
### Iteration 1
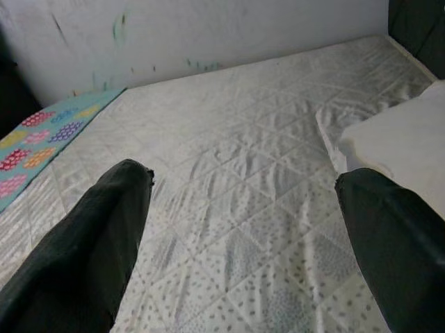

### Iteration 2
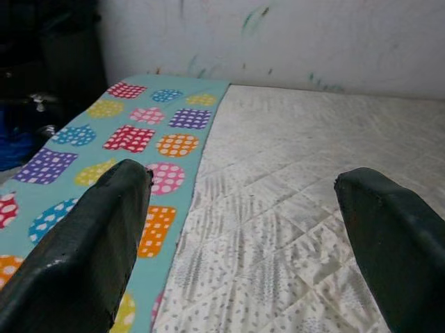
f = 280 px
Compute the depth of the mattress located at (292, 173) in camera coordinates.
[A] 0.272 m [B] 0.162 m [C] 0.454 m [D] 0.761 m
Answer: [D]
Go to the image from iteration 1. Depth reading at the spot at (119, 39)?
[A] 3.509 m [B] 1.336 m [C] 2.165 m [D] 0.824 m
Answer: [B]
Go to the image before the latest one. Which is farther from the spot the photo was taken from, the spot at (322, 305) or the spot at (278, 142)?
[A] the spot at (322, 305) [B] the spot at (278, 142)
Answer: [B]
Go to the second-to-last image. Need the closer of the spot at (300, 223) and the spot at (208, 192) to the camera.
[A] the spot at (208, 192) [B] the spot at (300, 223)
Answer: [B]
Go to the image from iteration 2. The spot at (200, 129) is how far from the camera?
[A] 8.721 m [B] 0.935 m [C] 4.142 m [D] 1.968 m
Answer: [B]
